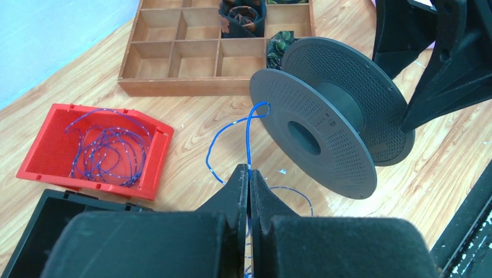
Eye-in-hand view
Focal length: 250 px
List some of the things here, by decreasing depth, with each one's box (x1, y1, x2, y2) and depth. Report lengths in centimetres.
wooden compartment tray: [117, 0, 315, 96]; 45.9 cm
camouflage fabric roll: [266, 31, 299, 70]; 41.5 cm
red plastic bin: [16, 104, 174, 200]; 37.9 cm
black plastic bin: [1, 189, 152, 278]; 33.7 cm

